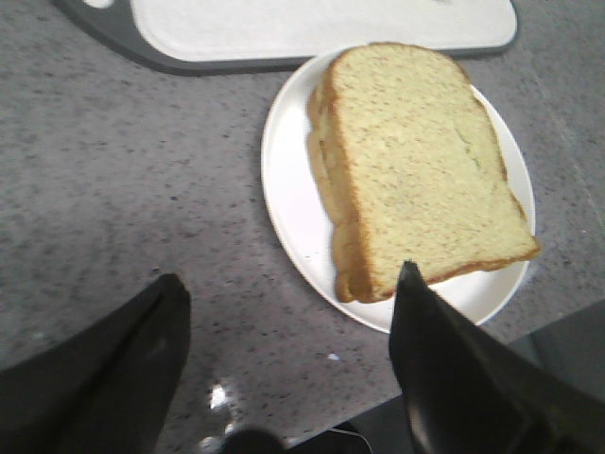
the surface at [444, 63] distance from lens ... 29 cm
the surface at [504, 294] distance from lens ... 27 cm
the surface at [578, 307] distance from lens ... 31 cm
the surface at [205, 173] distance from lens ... 25 cm
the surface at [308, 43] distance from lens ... 30 cm
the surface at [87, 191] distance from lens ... 22 cm
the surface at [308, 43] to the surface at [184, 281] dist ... 17 cm
